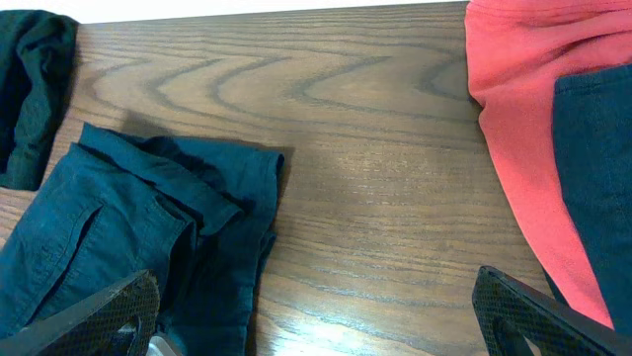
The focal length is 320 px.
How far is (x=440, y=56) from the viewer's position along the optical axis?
319mm

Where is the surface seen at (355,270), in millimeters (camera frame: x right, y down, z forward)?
(40, 86, 295)

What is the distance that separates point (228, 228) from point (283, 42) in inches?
8.72

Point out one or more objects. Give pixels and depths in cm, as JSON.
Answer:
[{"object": "coral red garment", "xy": [513, 99], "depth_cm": 27.2}, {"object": "navy garment", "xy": [119, 227], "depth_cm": 29.6}]

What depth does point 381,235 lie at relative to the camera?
0.296m

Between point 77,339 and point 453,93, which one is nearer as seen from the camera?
point 77,339

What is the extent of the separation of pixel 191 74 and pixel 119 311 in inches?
14.77

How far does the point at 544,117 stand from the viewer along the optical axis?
0.848ft

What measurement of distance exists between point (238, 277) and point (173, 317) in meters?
0.076

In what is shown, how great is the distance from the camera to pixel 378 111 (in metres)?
0.324

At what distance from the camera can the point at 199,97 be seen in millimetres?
387

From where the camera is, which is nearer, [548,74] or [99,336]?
[99,336]

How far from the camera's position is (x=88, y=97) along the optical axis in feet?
1.438

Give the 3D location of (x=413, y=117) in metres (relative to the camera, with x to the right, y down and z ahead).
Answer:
(0.098, -0.058, 0.313)

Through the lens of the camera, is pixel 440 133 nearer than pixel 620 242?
No

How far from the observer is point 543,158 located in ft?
0.838

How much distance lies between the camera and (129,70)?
0.429m

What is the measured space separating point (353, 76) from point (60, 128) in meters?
0.406
